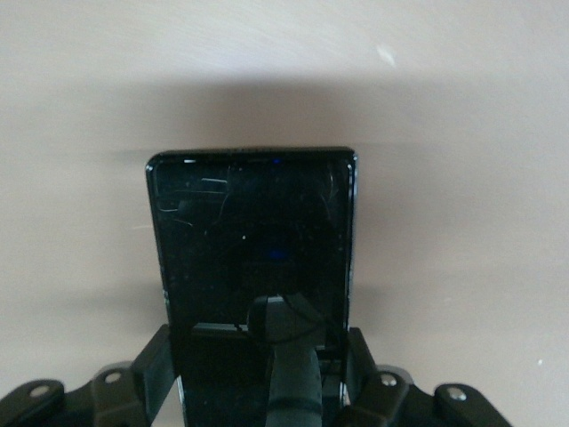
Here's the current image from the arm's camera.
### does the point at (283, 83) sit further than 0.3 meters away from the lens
no

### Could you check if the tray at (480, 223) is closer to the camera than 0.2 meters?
not in this picture

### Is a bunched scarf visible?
no

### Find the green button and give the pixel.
not in the image

